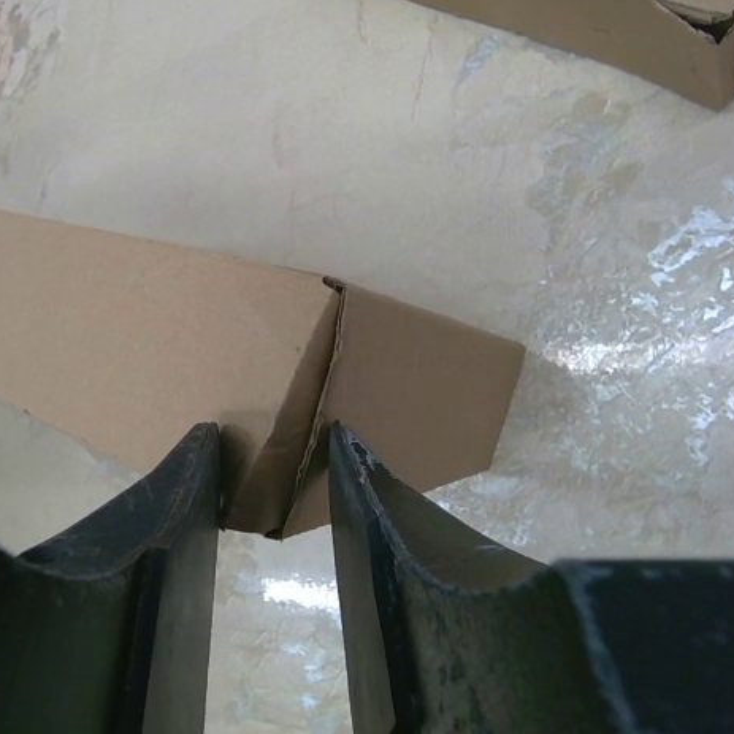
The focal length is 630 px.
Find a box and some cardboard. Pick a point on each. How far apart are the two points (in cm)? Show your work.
Box: pixel (691, 32), depth: about 21.0 cm
Cardboard: pixel (121, 338), depth: about 17.8 cm
Difference in the image plane: about 21.4 cm
Depth difference = 21.0 - 17.8 = 3.2 cm
Distance = sqrt(difference in the image plane^2 + depth difference^2) = sqrt(21.4^2 + 3.2^2) = 21.6 cm
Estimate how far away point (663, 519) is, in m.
0.255
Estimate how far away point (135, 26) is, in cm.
45.0
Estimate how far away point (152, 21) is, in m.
0.441
